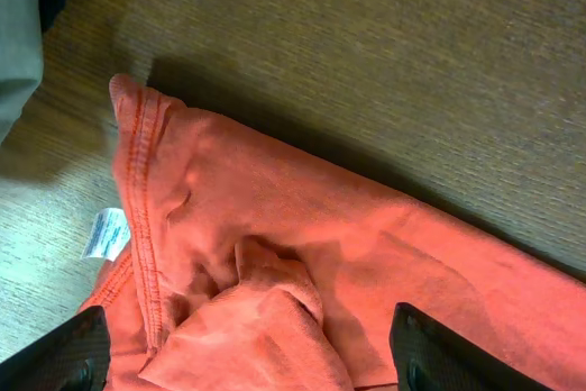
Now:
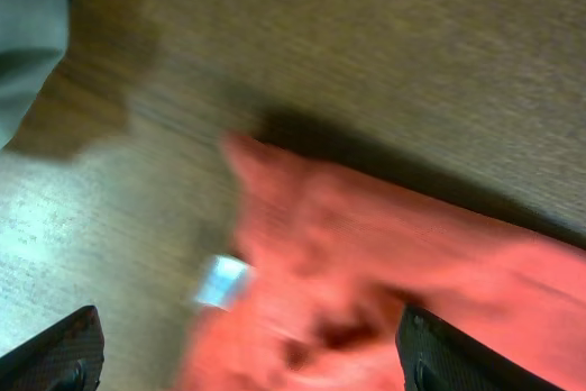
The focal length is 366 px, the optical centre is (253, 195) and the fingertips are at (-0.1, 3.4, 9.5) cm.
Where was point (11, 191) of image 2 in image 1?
out of view
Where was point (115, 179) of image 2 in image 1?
[94, 199]
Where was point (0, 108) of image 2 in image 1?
out of view
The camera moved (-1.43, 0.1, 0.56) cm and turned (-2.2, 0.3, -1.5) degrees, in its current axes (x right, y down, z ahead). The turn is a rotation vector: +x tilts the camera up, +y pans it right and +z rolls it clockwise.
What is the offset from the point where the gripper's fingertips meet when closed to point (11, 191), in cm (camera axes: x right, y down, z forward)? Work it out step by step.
In image 1: out of view, so can't triangulate
Estimated depth: about 20.5 cm
Right of the camera = (x - centre x) * depth / focal length = (11 - 253) * 20.5 / 366 = -13.6 cm
Down from the camera = (y - centre y) * depth / focal length = (191 - 195) * 20.5 / 366 = -0.2 cm
From the fingertips = (right, down, depth) - fingertips = (-13.6, -0.2, 20.5) - (-0.1, 3.4, 9.5) = (-13.5, -3.6, 11.0) cm
If I closed now, would that point be between the fingertips? no
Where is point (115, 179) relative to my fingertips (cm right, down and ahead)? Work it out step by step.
In image 1: (94, 199)
Lens distortion: small
Corrected for the turn = (94, 199) rotated by (2.2, -0.3, 1.5) degrees = (92, 181)
Shift in x = 92 - 115 = -23 px
Pixels from centre = 92 - 253 = -161 px
Depth = (focal length * move right - pixels from centre * move ahead) / shift = (366 * (-1.43) - (-161) * 0.56) / (-23) = (-523.38 - (-90.16)) / (-23) = -433.22 / (-23) = 18.8 cm
Right of the camera = (x - centre x) * depth / focal length = (115 - 253) * 18.8 / 366 = -7.1 cm
Down from the camera = (y - centre y) * depth / focal length = (179 - 195) * 18.8 / 366 = -0.8 cm
From the fingertips = (right, down, depth) - fingertips = (-7.1, -0.8, 18.8) - (-0.1, 3.4, 9.5) = (-7.0, -4.2, 9.3) cm
If I closed now, would that point be between the fingertips? no
